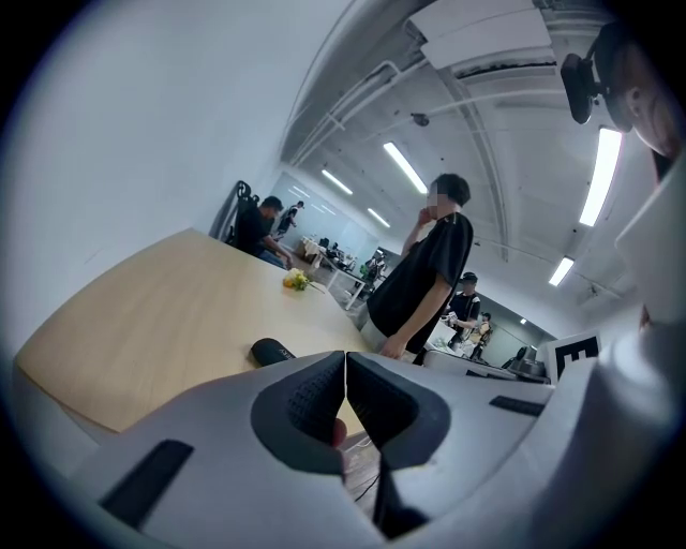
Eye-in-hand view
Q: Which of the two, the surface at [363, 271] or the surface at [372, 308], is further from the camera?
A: The surface at [363, 271].
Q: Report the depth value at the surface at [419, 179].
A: About 7.7 feet.
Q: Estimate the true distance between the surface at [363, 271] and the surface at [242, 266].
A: About 8.8 feet.
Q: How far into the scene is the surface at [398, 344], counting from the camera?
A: About 2.0 feet.
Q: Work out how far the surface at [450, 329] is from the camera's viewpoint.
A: About 4.7 feet.
